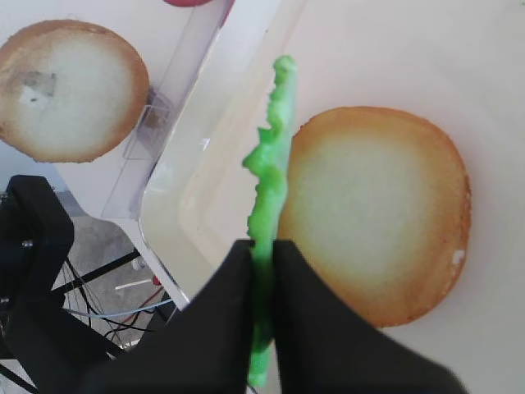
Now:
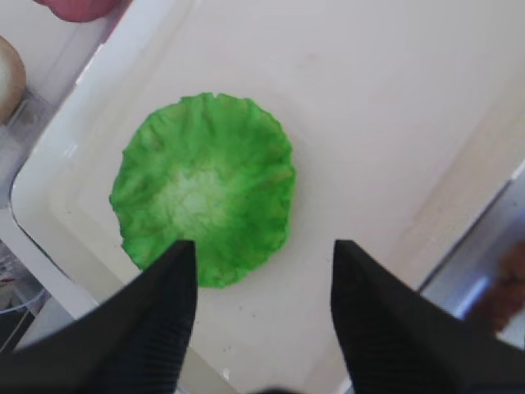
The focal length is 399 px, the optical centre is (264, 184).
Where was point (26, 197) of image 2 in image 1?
[154, 212]
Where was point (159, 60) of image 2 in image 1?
[289, 37]
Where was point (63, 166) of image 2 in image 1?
[189, 175]
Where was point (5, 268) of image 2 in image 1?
hidden
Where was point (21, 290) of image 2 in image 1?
hidden
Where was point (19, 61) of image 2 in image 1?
[139, 61]
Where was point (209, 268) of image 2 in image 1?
hidden
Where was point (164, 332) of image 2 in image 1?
on the gripper
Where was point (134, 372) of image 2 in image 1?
on the gripper
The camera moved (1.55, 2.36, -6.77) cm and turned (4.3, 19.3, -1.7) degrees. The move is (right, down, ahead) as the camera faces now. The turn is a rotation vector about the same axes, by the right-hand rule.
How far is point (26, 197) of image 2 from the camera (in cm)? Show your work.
Same point in image 1: (154, 212)
Lens distortion: small
With the camera's turn undone = (154, 212) rotated by (-4.3, -19.3, 1.7) degrees = (-16, 244)
Parallax in y = 244 - 197 = 47 px
Pixels from centre = 244 - 184 = 60 px
Depth = (focal length * move down - pixels from centre * move ahead) / parallax = (399 * 2.36 - 60 * (-6.77)) / 47 = (941.64 - (-406.2)) / 47 = 1347.84 / 47 = 28.7 cm
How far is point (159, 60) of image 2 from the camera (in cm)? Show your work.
Same point in image 1: (289, 37)
Lens distortion: small
With the camera's turn undone = (289, 37) rotated by (-4.3, -19.3, 1.7) degrees = (157, 65)
Parallax in y = 65 - 60 = 5 px, too small to triangulate
Depth ~ 28.4 cm
